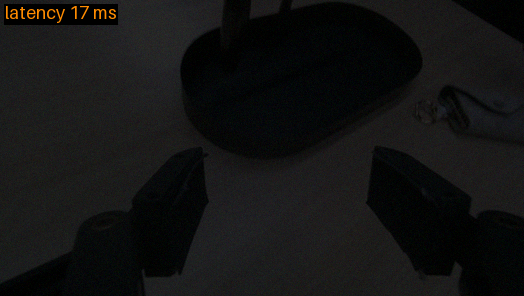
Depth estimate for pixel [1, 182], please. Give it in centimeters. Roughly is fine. I'd estimate 19 cm.
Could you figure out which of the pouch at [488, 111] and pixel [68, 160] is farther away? My answer is the pouch at [488, 111].
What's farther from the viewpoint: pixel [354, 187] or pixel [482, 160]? That would be pixel [482, 160].
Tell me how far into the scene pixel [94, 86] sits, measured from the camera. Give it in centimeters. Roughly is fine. Maybe 25 cm.
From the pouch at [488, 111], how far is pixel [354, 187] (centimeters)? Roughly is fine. Roughly 19 cm.
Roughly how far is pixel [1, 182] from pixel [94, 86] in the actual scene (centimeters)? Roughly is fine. Roughly 10 cm in a straight line.
